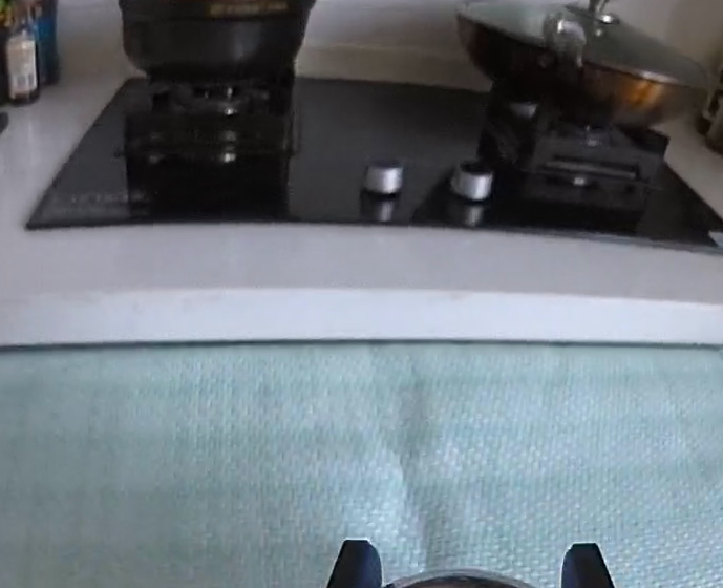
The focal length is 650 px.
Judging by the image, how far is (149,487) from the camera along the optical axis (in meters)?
0.403

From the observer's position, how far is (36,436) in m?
0.426

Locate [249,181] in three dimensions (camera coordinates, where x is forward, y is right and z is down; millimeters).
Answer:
(631, -112, -113)

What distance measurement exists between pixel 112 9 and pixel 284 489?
80.3cm

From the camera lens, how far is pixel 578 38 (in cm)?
62.3

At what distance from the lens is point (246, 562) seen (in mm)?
365

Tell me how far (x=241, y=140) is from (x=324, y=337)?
27.1 centimetres

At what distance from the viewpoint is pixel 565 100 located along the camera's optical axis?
65.1 centimetres

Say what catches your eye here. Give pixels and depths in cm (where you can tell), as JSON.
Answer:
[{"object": "stove", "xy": [366, 163]}, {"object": "green mat", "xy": [105, 541], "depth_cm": 36.6}]

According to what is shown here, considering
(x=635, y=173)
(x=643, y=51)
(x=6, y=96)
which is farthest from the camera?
(x=6, y=96)

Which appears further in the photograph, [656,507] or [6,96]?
[6,96]

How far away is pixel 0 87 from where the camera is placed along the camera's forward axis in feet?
2.547

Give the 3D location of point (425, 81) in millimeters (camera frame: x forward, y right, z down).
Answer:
(995, 92, -341)

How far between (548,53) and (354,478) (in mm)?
451

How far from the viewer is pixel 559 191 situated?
2.281ft

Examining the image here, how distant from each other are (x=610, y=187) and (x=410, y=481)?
472mm

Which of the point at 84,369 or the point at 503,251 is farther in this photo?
the point at 503,251

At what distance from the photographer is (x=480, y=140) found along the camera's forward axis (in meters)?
0.785
